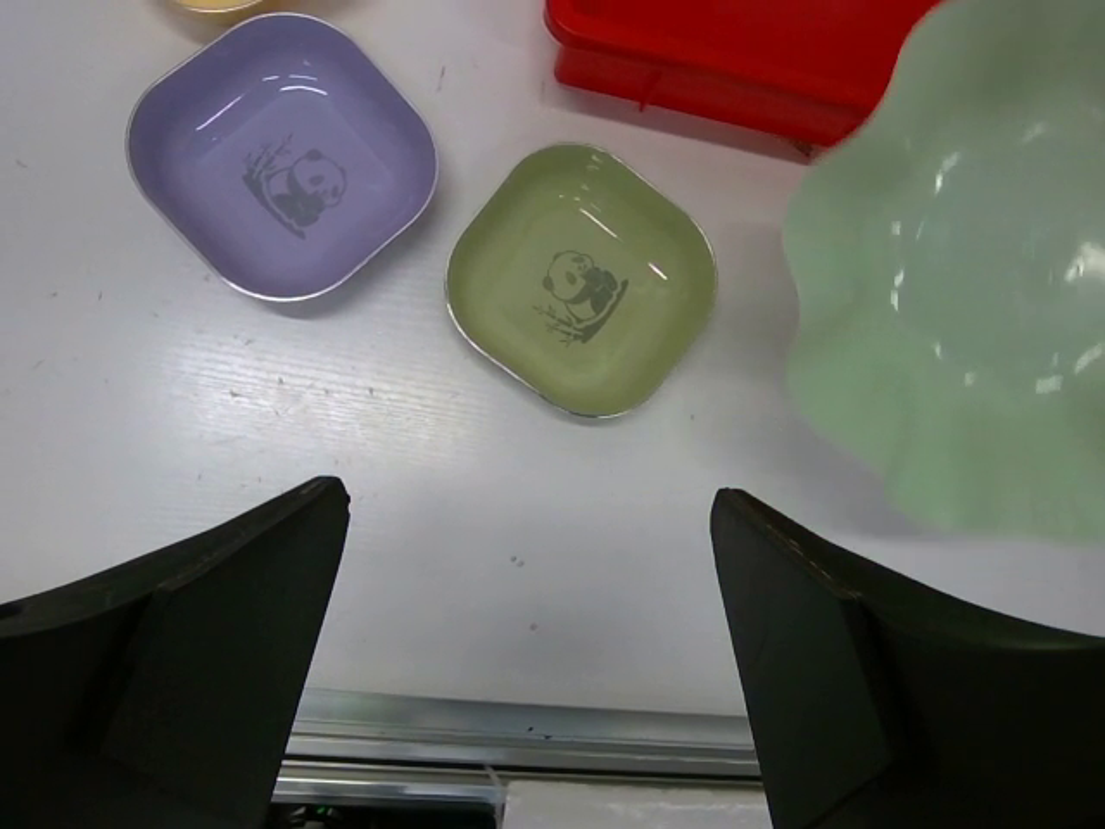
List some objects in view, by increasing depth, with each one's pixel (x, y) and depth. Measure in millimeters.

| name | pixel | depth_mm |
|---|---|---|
| light green wavy bowl | [947, 261] | 284 |
| purple square bowl | [278, 151] | 395 |
| green square bowl | [577, 278] | 422 |
| red plastic container | [812, 71] | 456 |

